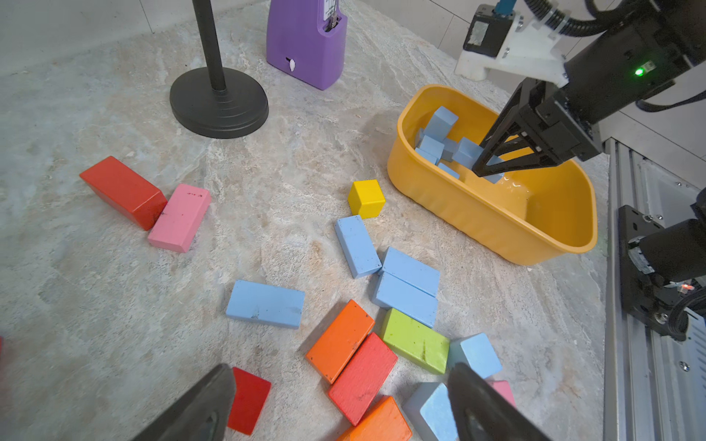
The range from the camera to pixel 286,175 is 11.0 inches.
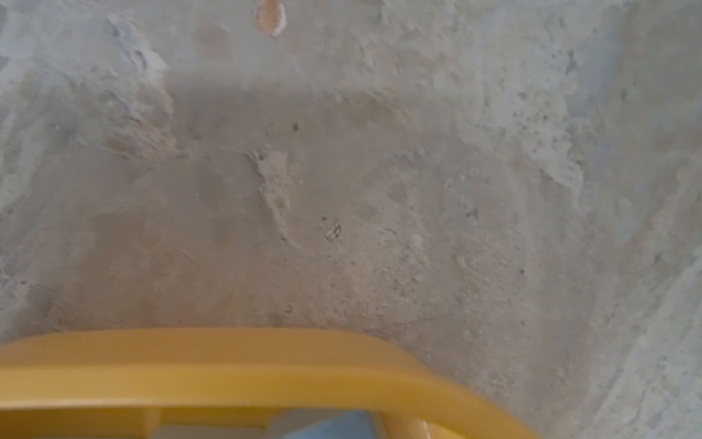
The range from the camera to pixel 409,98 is 5.2 inches.
